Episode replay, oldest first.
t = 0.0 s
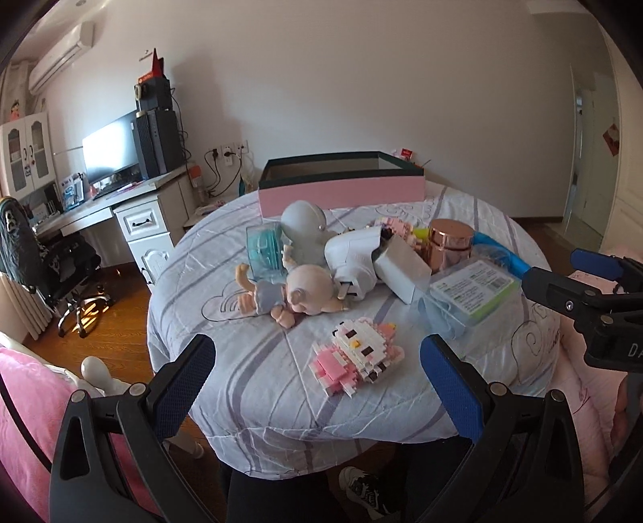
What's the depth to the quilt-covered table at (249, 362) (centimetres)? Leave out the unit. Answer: 16.2
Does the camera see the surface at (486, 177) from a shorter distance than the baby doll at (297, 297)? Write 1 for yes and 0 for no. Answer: 0
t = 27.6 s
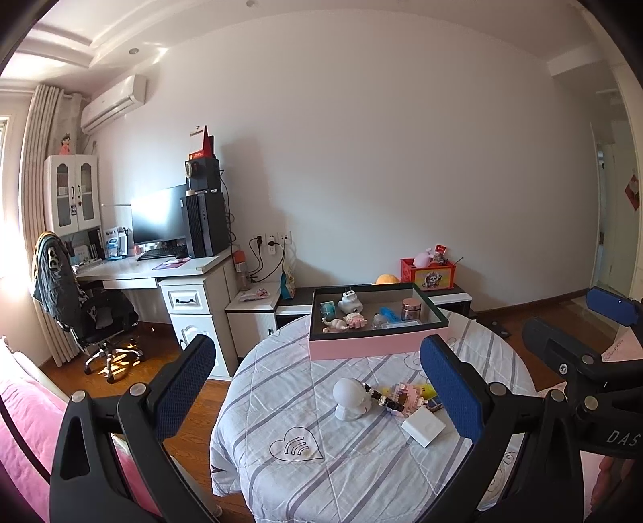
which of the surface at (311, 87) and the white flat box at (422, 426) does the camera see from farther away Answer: surface at (311, 87)
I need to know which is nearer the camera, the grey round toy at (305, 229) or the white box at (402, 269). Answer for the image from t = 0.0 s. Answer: white box
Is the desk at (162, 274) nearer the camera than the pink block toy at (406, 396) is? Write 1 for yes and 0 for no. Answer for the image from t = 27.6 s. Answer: 0
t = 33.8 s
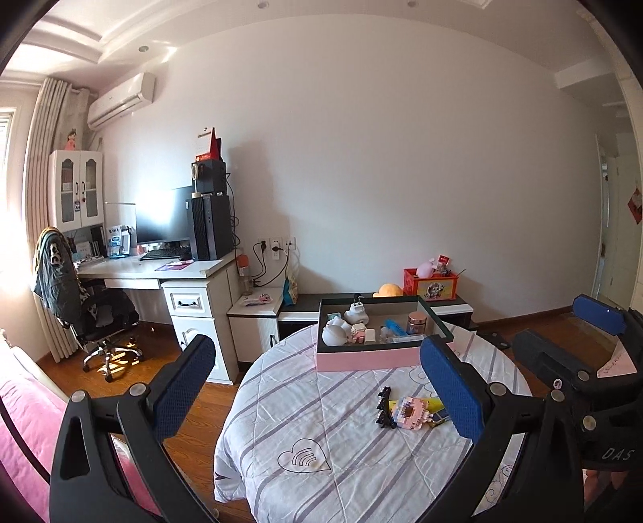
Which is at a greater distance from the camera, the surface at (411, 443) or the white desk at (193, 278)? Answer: white desk at (193, 278)
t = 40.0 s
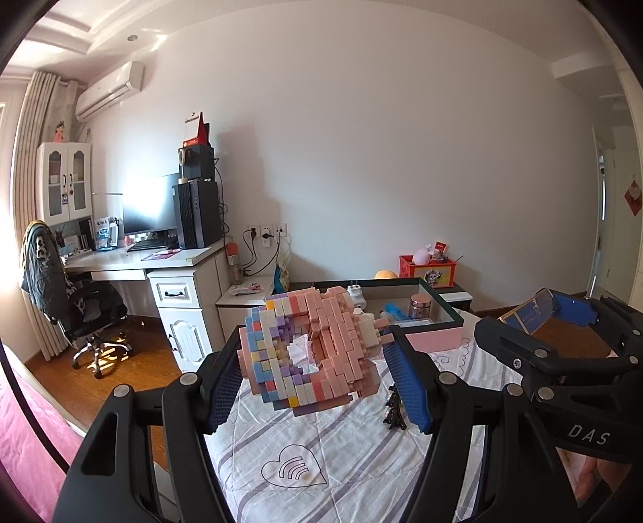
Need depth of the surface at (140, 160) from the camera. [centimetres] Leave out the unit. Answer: 144.9
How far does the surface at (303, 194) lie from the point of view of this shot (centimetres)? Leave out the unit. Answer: 151.3
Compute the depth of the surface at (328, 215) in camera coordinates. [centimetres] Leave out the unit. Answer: 154.4
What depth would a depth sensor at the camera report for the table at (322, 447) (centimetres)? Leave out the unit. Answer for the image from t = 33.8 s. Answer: 28.0
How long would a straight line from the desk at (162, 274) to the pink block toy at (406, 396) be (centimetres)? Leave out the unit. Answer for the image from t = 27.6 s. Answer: 130.2
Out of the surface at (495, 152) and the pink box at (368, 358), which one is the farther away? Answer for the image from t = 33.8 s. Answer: surface at (495, 152)
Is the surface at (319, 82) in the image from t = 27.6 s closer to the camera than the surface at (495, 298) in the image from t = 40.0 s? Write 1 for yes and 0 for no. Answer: 1
